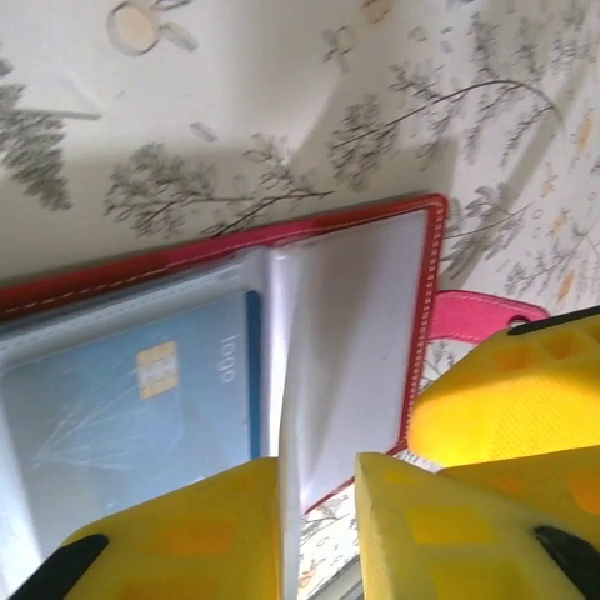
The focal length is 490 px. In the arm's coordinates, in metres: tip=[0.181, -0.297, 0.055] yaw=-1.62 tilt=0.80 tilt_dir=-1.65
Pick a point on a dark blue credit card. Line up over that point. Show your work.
Dark blue credit card: pixel (121, 400)
Where the gripper would land: (225, 409)
Gap right in the picture: about -0.022 m
Gap up in the picture: about 0.015 m
Picture right, in the arm's axes = (cos(yaw), sin(yaw)) = (cos(-1.62), sin(-1.62)) = (-0.049, -0.999)
Picture up, in the arm's axes = (-sin(yaw), cos(yaw)) = (0.999, -0.049)
Move = gap right * picture right + gap up * picture up = -0.022 * (-0.049, -0.999) + 0.015 * (0.999, -0.049) = (0.016, 0.021) m
Target = tip + move = (0.181, -0.297) + (0.016, 0.021) = (0.197, -0.276) m
Distance to move = sqrt(0.016^2 + 0.021^2) = 0.026 m
Already lined up (within 0.02 m)? 0.026 >= 0.02, so no
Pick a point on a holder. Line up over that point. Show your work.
Holder: pixel (159, 268)
Where the gripper would land: (225, 409)
Gap right in the picture: about -0.007 m
Gap up in the picture: about 0.036 m
Picture right, in the arm's axes = (cos(yaw), sin(yaw)) = (cos(-1.62), sin(-1.62)) = (-0.049, -0.999)
Picture up, in the arm's axes = (-sin(yaw), cos(yaw)) = (0.999, -0.049)
Move = gap right * picture right + gap up * picture up = -0.007 * (-0.049, -0.999) + 0.036 * (0.999, -0.049) = (0.036, 0.005) m
Target = tip + move = (0.181, -0.297) + (0.036, 0.005) = (0.217, -0.292) m
Distance to move = sqrt(0.036^2 + 0.005^2) = 0.036 m
Already lined up (within 0.02 m)? 0.036 >= 0.02, so no
